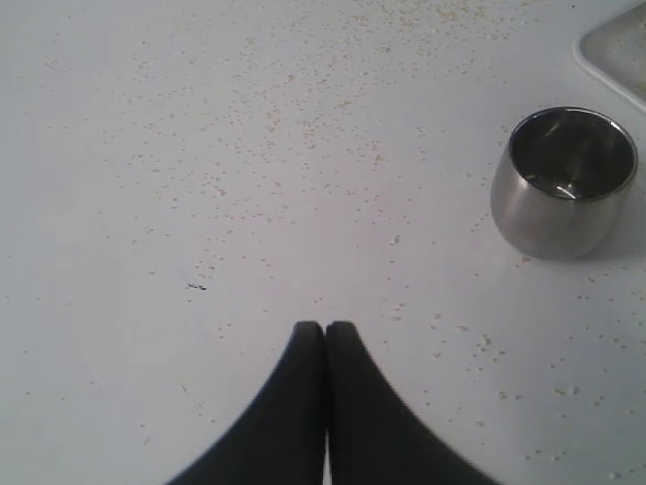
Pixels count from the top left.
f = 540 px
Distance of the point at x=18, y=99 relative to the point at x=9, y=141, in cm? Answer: ~5.4 centimeters
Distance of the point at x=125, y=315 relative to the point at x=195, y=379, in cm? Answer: ~7.1 centimeters
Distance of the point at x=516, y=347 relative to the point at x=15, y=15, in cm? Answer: ~58.8 centimeters
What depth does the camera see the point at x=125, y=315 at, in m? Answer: Approximately 0.369 meters.
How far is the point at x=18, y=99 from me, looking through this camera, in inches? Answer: The point at x=18, y=99 sits about 19.6 inches away.
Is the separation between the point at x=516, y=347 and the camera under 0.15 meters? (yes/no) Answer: No.
